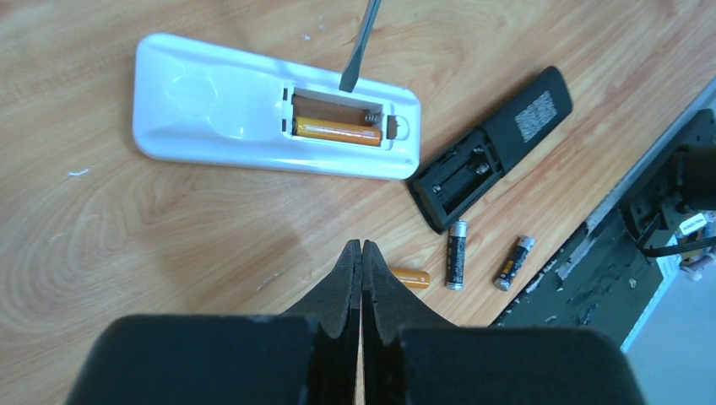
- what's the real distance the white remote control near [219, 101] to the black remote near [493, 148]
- about 16.1 centimetres
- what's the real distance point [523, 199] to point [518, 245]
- about 3.4 centimetres
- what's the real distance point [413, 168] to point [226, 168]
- about 9.3 centimetres
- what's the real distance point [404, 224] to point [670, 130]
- about 34.4 centimetres
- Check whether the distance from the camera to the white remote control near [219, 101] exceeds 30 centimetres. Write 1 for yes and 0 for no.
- 0
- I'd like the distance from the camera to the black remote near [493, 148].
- about 22.7 centimetres
